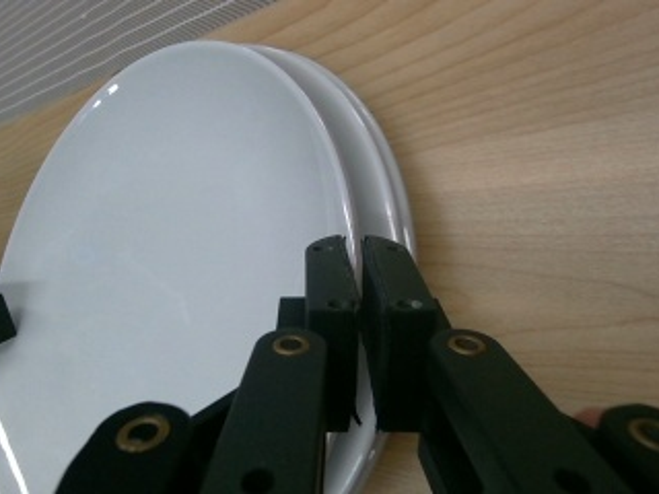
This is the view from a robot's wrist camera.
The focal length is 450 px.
[INFO] proximity winner the spot at (503, 297) vs the top plate near (180, 237): The spot at (503, 297)
[INFO] proximity winner the spot at (503, 134) vs the spot at (79, 97): The spot at (503, 134)
[INFO] proximity winner the spot at (410, 239) vs the spot at (130, 350): The spot at (410, 239)
[INFO] viewer distance to the spot at (31, 344): 20.5 cm
